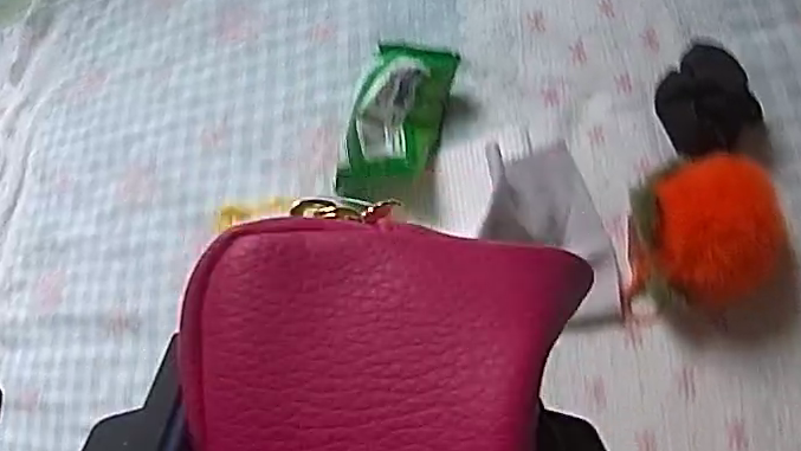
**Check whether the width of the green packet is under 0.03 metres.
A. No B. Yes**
A

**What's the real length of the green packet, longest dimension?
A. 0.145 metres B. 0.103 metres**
B

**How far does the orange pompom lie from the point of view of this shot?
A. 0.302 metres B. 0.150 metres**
A

